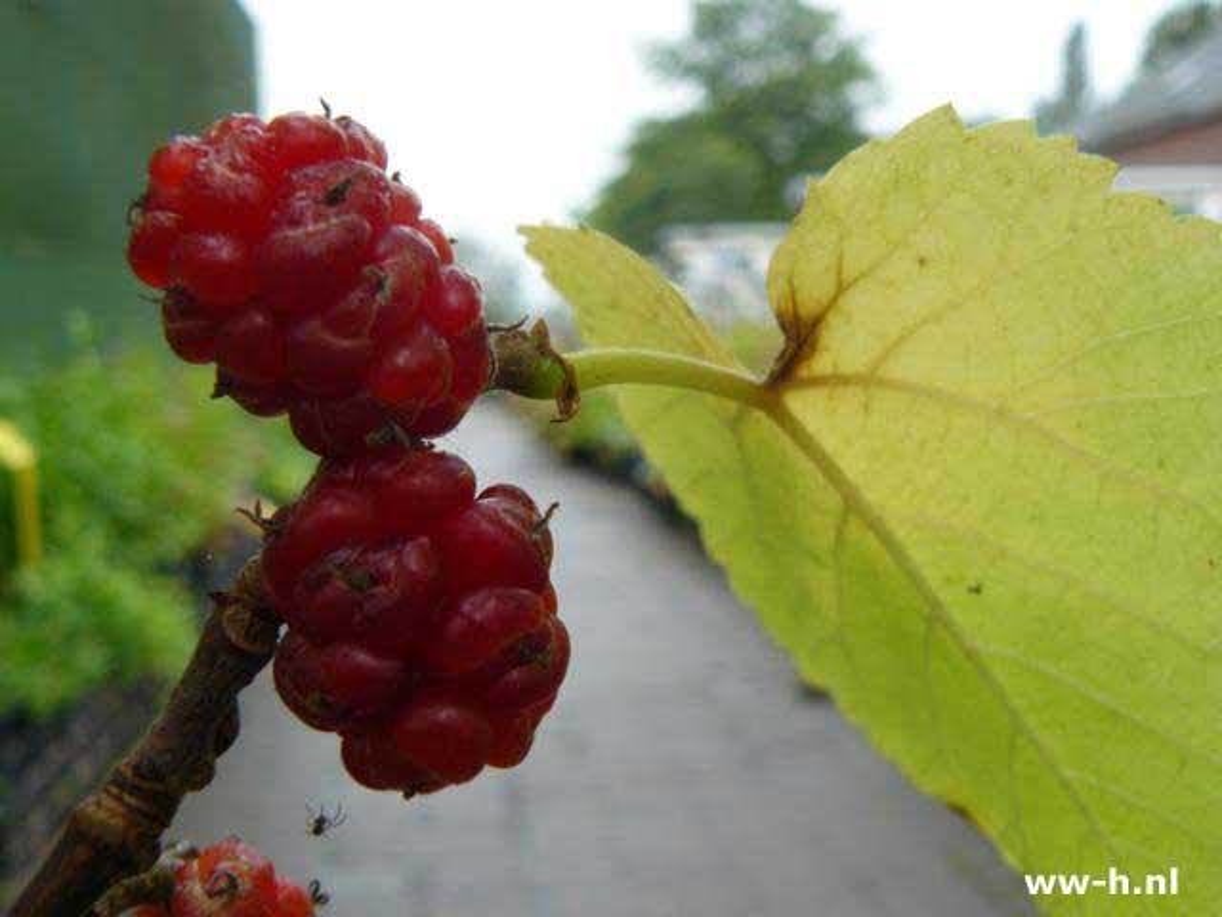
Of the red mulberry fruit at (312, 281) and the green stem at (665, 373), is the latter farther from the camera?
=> yes
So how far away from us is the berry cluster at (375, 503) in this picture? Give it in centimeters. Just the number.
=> 9.8
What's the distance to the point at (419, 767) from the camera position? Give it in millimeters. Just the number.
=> 98
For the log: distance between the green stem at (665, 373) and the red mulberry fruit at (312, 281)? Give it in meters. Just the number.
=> 0.029
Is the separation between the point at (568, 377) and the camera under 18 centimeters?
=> yes
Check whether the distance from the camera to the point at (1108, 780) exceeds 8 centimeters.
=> yes
